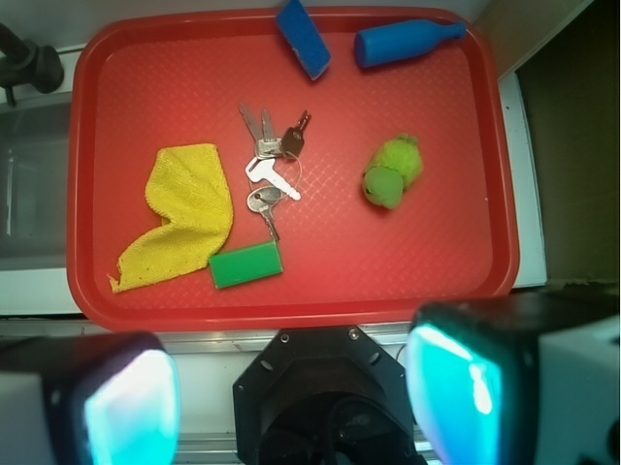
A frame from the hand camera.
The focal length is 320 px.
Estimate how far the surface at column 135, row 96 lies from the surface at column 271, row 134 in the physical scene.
As the crow flies, the surface at column 271, row 134 to the surface at column 135, row 96 is 6.0 in.
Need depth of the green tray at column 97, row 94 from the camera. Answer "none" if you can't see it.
none
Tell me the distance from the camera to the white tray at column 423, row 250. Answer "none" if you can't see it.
none
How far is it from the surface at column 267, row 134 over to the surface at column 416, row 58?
The surface at column 267, row 134 and the surface at column 416, row 58 are 7.2 in apart.
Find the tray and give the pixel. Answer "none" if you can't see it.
column 291, row 312
